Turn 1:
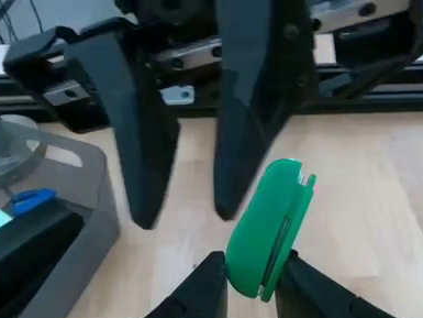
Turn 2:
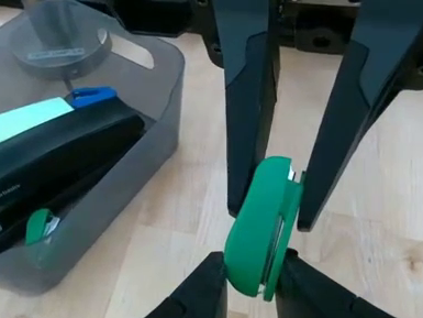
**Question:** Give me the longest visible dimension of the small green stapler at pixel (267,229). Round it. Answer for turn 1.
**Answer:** About 4 cm, I think.

